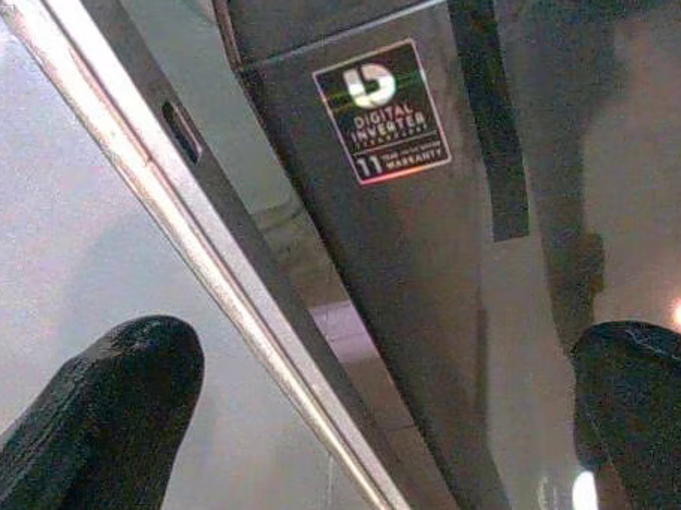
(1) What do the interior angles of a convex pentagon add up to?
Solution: 540 degrees
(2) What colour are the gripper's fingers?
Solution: The gripper's fingers are black.
(3) 400 millimetres — is the spot at pixel <5, 243> closer than that to the camera? Write 1 for yes and 0 for no.
Solution: 1
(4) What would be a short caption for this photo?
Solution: Gripper near an appliance with a sticker
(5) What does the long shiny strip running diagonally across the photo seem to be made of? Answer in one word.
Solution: Metal
(6) How far does the warranty sticker seen at <383, 112> lie from the point of view of this shot? (in millimetres) Reply in plain English.
Solution: 287 millimetres.
